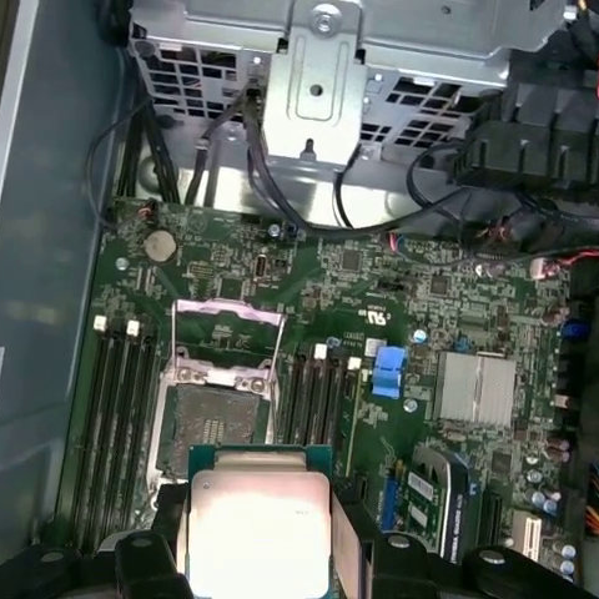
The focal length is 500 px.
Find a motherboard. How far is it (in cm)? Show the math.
Position in the image: (237, 330)
Opposite edges: (77, 374), (552, 396)
Span in pixels = √((552 − 77)² + (396 − 374)²) = 476 px
True span ≈ 30.1 cm
Distance = focal length × true span / span in pixels = 500 × 30.1 / 476 = 31.6 cm
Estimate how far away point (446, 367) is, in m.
0.30
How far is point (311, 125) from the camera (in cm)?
24.2
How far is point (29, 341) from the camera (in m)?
0.24
